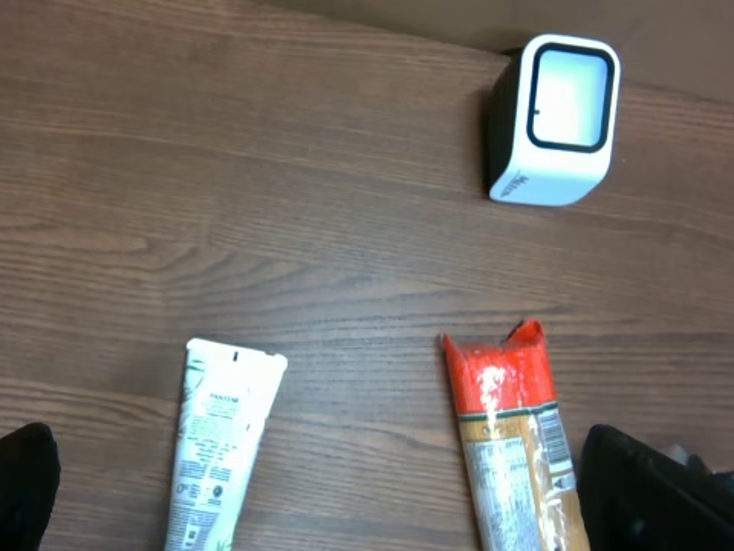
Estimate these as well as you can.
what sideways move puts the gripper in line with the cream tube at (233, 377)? 5.9 cm left
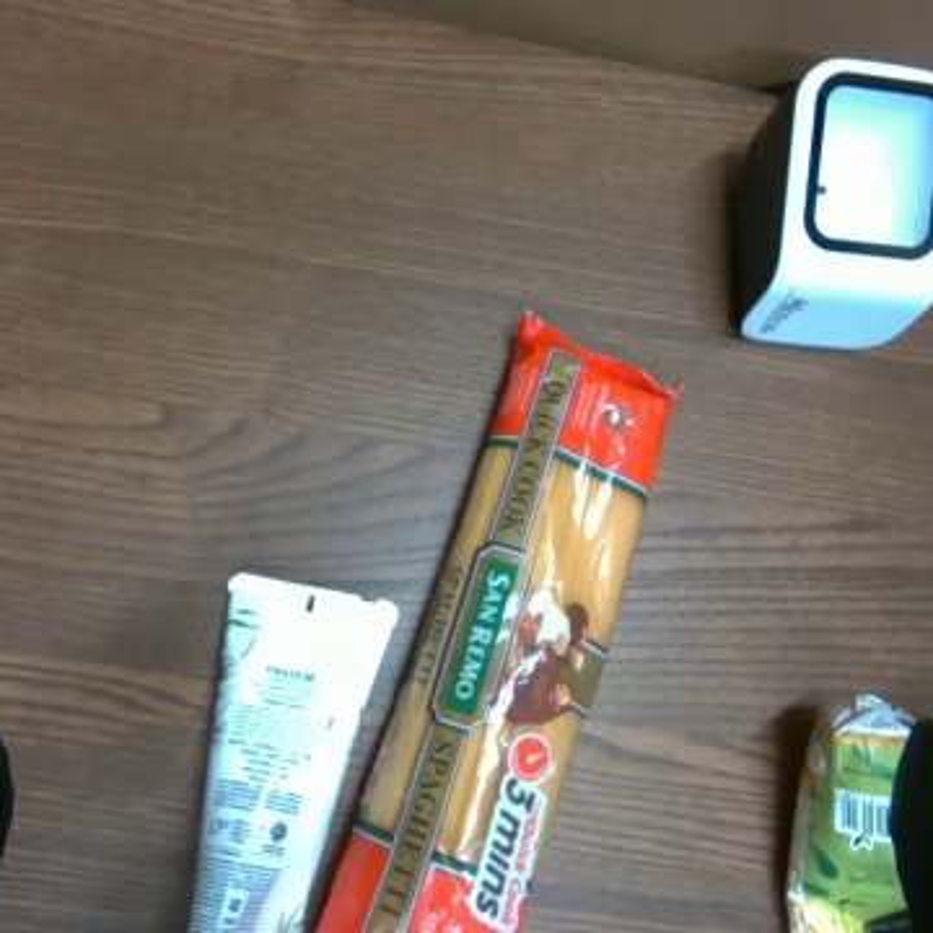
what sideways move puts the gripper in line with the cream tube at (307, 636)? 5.9 cm left
